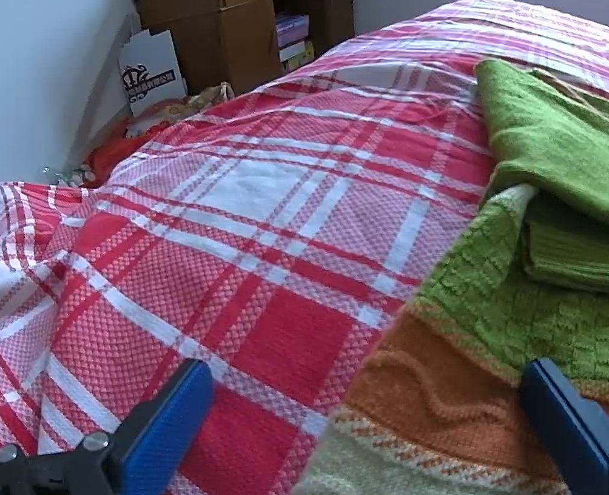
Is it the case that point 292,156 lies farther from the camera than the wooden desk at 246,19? No.
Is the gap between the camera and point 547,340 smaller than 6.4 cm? No.
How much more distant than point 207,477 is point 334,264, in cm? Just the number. 4.2
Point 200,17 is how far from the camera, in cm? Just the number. 120.0
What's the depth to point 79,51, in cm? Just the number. 117.5
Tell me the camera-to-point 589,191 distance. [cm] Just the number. 11.4
